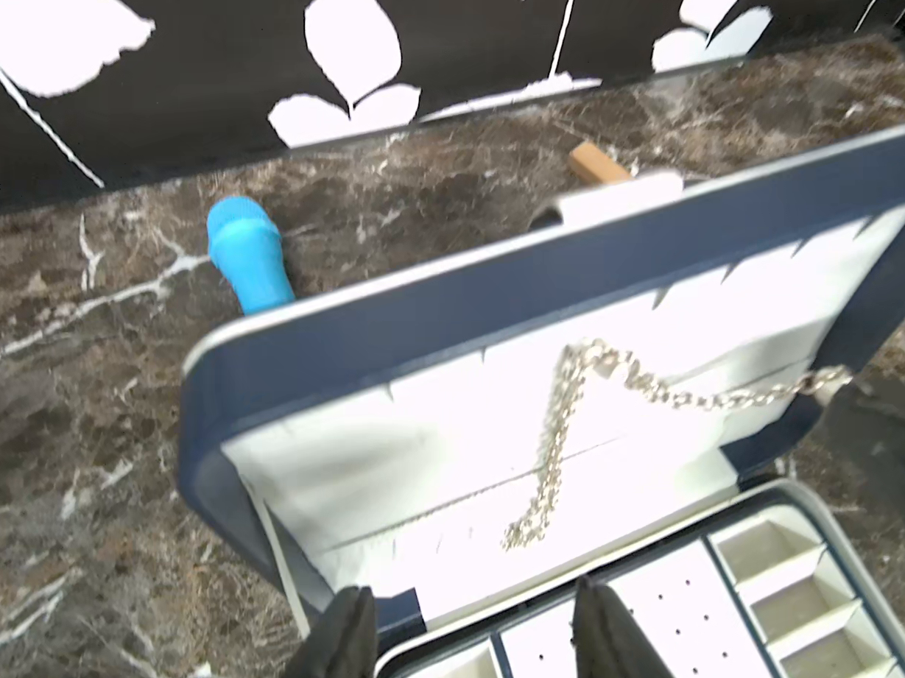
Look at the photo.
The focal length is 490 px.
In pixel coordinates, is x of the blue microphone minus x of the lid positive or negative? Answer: Negative
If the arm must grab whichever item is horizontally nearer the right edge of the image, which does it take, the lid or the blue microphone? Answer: The lid
